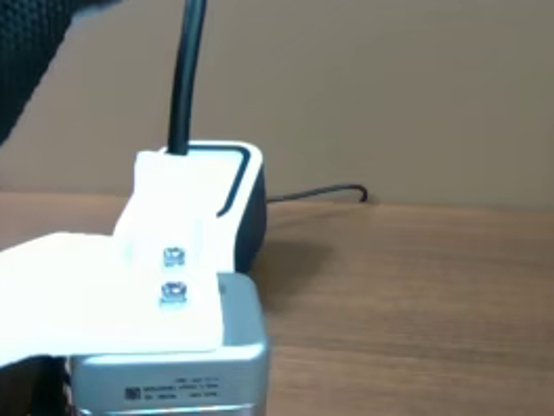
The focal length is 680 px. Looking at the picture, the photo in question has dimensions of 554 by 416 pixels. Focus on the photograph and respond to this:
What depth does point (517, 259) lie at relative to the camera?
51.7 cm

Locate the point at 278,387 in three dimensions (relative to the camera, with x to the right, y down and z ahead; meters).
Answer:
(0.002, 0.107, 0.407)

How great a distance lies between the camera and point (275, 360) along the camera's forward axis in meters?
0.432

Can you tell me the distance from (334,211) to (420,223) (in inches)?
3.29

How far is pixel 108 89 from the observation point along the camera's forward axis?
67.2cm

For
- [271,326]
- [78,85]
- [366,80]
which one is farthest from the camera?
[78,85]

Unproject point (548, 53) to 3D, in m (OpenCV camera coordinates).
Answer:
(0.225, -0.128, 0.540)

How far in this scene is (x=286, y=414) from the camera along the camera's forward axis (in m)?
0.385

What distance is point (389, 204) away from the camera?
63.2 centimetres

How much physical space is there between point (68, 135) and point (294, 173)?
229 mm

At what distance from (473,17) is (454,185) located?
0.151 m

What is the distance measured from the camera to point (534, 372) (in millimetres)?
390

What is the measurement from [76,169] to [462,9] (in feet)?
1.346

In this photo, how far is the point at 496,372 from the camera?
395 mm

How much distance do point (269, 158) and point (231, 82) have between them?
0.255 feet

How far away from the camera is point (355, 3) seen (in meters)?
0.570

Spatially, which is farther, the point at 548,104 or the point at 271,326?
the point at 548,104

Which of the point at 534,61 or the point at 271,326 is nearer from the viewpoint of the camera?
the point at 271,326

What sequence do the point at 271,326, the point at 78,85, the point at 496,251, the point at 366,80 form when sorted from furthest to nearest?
the point at 78,85, the point at 366,80, the point at 496,251, the point at 271,326

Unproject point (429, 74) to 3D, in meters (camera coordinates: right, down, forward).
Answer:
(0.132, -0.115, 0.577)

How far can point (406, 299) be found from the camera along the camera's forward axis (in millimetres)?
480

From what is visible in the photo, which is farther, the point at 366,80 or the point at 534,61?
the point at 366,80

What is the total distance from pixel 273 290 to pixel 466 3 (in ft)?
0.916
